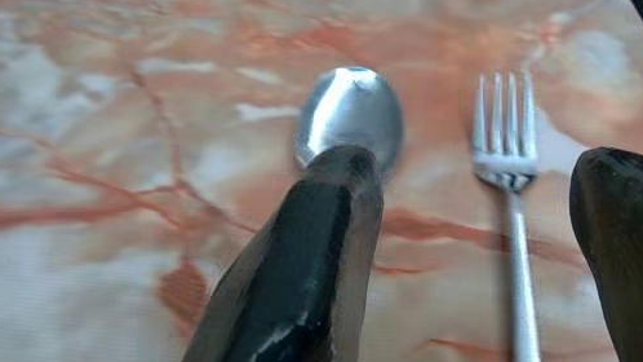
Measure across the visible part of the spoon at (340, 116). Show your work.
True span: about 3.8 cm
Edge pixels: (300, 113), (402, 123)
Span in pixels = sqrt((402 - 300)^2 + (123 - 113)^2) = 102 px
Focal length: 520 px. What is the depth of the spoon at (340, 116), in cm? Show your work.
Distance = focal length * true span / span in pixels = 520 * 3.8 / 102 = 19.4 cm
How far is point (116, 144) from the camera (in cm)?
20.5
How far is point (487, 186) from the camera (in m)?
0.186
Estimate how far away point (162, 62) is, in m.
0.246
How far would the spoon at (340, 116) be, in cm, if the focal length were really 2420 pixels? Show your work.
Distance = focal length * true span / span in pixels = 2420 * 3.8 / 102 = 90.2 cm
